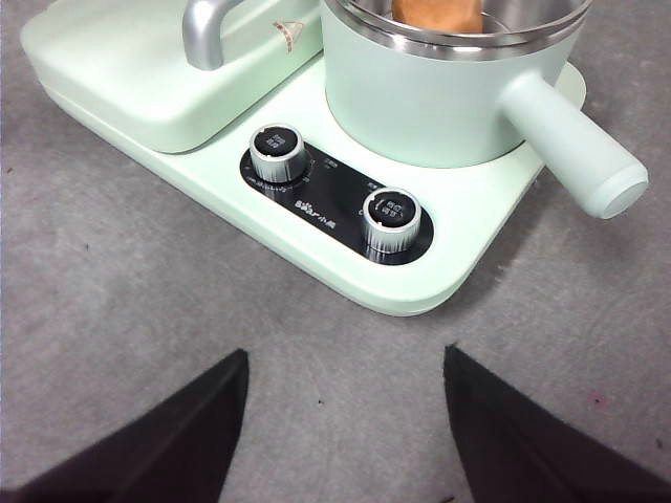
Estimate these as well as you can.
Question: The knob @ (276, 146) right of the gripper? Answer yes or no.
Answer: No.

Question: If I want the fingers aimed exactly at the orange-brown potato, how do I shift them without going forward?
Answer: 2.5 in right and 3.9 in up.

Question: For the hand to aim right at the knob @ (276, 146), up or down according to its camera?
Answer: Up.

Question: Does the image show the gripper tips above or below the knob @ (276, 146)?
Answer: Below.

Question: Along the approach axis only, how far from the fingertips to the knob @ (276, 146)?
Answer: 7.4 in.

